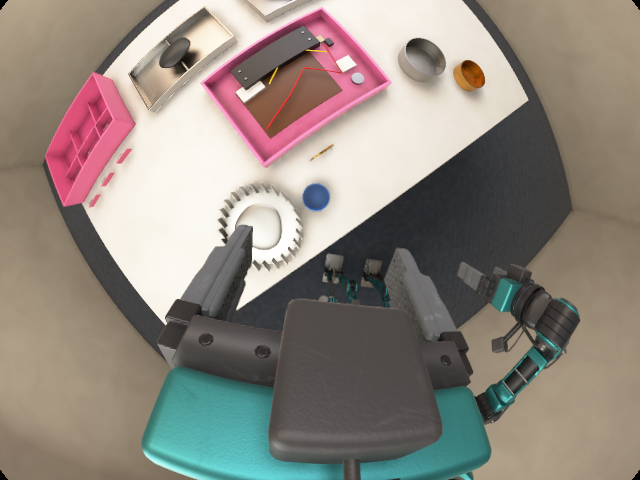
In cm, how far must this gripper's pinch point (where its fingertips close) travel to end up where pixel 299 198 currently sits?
66.4

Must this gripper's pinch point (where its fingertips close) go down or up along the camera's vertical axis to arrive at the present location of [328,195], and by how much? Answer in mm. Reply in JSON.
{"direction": "up", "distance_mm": 157}

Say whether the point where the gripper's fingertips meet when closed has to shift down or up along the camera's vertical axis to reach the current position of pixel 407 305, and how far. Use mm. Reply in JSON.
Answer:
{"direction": "down", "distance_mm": 27}

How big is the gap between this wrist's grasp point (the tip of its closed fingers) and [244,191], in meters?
0.66

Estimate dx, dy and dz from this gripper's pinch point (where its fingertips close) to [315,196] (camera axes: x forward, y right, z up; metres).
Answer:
(0.641, -0.017, 0.158)

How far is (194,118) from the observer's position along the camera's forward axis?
704 millimetres

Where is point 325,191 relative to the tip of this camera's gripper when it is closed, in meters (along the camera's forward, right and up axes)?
(0.638, 0.017, 0.175)

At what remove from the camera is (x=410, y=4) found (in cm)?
59.7

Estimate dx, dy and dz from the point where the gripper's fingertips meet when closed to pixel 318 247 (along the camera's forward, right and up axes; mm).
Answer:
(690, -7, -17)

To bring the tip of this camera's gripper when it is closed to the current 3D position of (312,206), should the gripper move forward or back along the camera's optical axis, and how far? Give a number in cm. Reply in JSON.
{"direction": "forward", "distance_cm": 64.9}

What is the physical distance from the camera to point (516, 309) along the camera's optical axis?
264 mm

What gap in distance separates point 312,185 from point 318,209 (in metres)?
0.09

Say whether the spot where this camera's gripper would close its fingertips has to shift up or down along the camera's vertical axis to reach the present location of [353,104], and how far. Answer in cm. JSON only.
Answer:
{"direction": "up", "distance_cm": 44.3}

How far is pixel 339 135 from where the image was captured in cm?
75.1

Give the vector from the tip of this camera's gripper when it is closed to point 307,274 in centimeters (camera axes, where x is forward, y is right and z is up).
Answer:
(148.7, -8.9, -23.1)

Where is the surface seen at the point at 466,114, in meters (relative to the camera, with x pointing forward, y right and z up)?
(0.736, 0.590, 0.506)

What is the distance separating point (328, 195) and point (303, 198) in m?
0.08

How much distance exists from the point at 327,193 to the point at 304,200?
8.2 centimetres

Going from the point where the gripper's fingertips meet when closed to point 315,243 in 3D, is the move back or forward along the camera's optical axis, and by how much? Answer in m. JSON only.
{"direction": "forward", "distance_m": 0.686}

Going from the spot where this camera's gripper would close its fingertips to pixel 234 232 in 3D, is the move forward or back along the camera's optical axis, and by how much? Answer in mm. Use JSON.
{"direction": "back", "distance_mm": 22}
